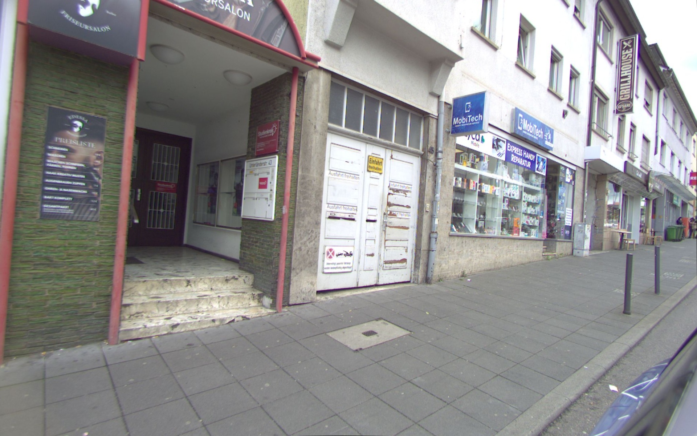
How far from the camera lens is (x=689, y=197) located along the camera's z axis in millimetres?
29216

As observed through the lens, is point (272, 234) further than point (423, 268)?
No

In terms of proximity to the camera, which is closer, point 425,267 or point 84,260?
point 84,260

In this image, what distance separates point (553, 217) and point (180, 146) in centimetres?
1150

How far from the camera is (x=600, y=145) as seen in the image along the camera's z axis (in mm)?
12154

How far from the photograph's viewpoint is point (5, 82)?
297cm

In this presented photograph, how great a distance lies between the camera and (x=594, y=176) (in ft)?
48.3

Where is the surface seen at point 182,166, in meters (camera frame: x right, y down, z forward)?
(-3.55, -1.01, 7.95)

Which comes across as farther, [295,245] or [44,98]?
[295,245]

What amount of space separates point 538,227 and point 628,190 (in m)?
9.63

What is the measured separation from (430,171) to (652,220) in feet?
68.0

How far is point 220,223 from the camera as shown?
671cm

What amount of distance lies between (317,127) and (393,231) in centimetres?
229

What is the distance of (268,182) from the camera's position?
486cm

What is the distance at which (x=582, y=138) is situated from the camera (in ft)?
39.9

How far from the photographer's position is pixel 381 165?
605cm

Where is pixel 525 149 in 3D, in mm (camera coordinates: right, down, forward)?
(4725, -1594, 9362)

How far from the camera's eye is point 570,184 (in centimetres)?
1218

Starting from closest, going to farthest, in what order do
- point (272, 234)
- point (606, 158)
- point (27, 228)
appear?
point (27, 228), point (272, 234), point (606, 158)

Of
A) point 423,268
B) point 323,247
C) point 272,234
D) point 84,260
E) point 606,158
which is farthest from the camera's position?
point 606,158

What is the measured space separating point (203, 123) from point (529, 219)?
27.9ft

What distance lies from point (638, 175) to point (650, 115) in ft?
19.0

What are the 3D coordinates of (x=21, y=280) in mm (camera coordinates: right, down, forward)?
(-2710, 541, 3034)
